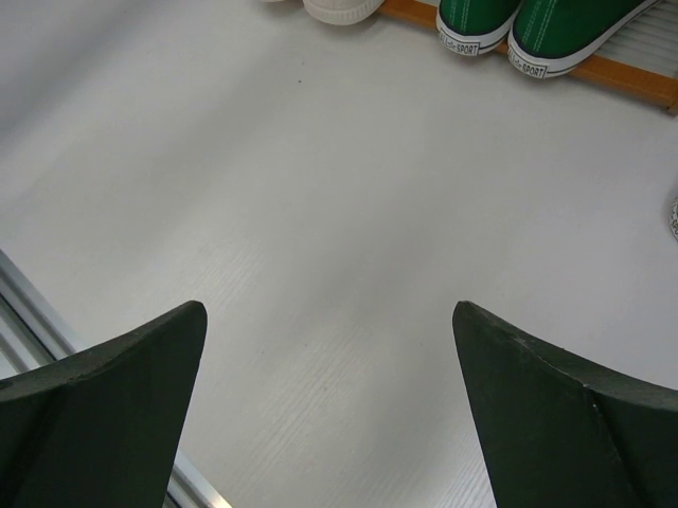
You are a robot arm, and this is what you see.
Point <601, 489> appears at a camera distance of 70 millimetres.
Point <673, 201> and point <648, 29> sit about 170 millimetres from each other.
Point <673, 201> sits 326 millimetres from the camera.
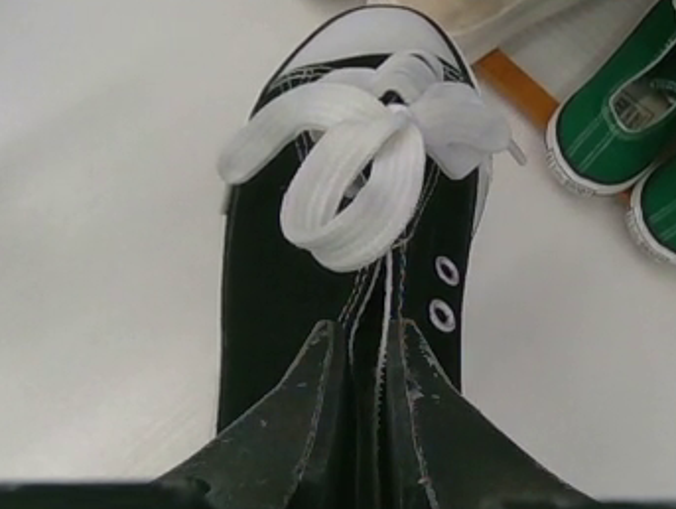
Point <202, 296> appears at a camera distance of 476 millimetres.
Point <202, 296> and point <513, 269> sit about 196 millimetres from each other.
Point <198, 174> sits 498 millimetres from the camera.
